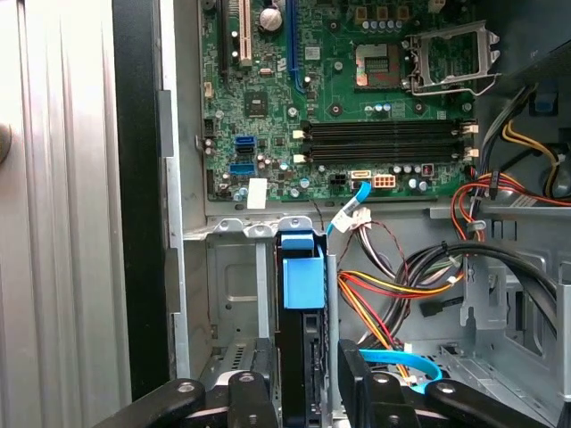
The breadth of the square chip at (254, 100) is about 0.8 in.
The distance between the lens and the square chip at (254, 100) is 12.4 in.
